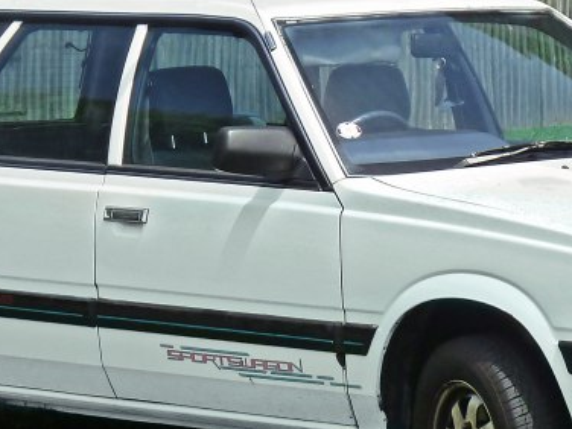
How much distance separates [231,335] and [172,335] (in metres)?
0.25

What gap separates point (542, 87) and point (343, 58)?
0.68 meters

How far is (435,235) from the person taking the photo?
21.6 ft

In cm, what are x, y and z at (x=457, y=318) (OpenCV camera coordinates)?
(48, 29, 675)

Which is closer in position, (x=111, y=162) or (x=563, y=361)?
(x=563, y=361)

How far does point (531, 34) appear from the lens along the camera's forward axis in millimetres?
7781

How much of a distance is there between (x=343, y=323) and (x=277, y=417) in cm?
46

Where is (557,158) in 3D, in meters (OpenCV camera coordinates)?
(0.81, -0.17, 7.18)

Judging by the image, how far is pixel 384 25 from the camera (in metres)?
7.45

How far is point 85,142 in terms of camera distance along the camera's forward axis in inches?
302

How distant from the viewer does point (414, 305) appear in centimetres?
662

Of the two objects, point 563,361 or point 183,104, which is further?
point 183,104

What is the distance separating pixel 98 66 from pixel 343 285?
133 cm

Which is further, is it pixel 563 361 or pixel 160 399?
pixel 160 399

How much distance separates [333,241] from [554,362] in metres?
0.86

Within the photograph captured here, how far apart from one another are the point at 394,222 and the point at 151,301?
99cm

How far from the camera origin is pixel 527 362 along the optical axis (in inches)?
254

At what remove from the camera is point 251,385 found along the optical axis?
7.13 metres

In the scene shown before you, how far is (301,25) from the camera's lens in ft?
24.2

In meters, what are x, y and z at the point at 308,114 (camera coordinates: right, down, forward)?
(0.06, -0.29, 7.04)

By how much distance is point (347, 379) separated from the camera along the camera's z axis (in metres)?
6.87
